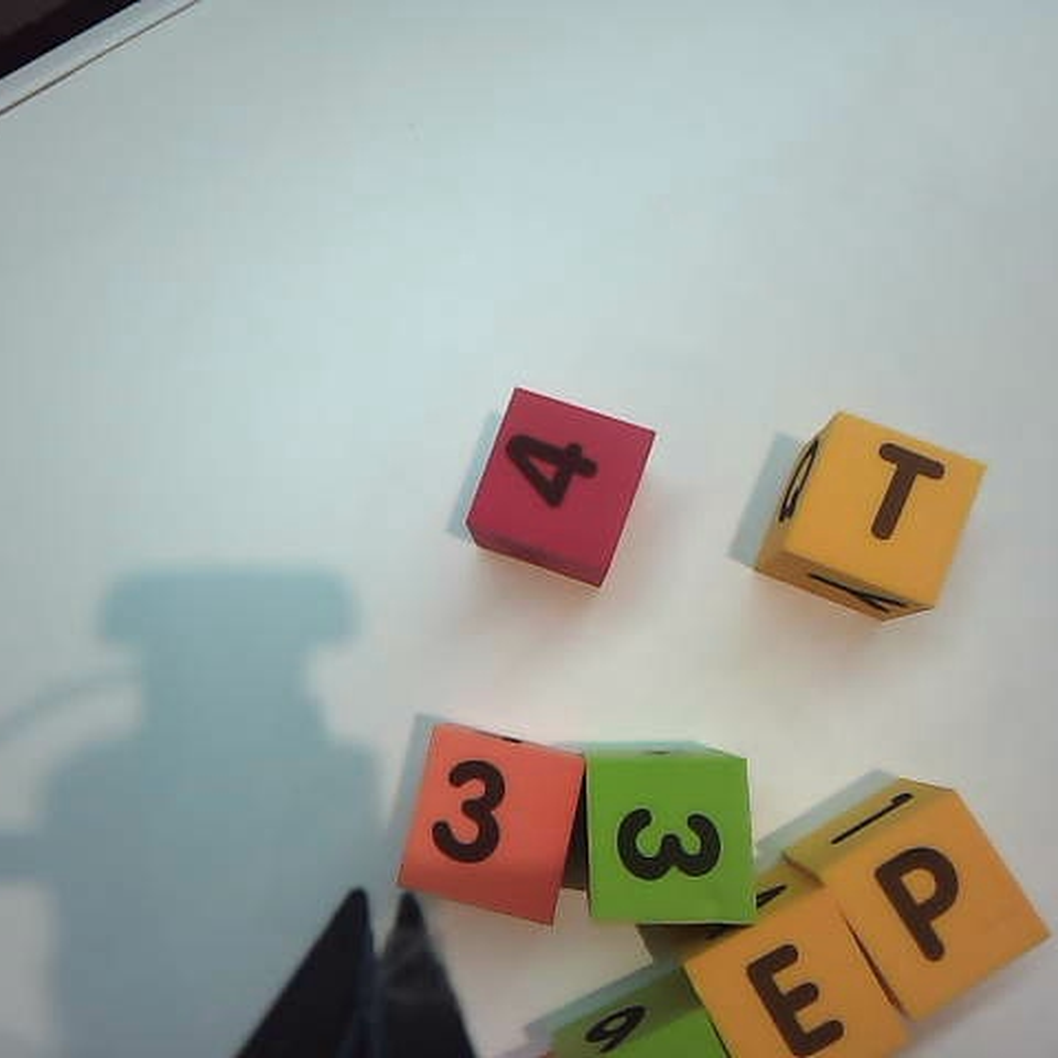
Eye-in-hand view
**Question:** Ignore everything else; how wide is the green block @ column 666, row 810, in cm? Return JSON.
**Answer:** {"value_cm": 5.0}

**Question:** I want to know how far the red-orange block @ column 494, row 810 is from the camera. (in cm) Return JSON.
**Answer:** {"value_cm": 31.8}

**Question:** Looking at the picture, what's the actual width of the red-orange block @ column 494, row 810, in cm? Return JSON.
**Answer:** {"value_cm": 4.9}

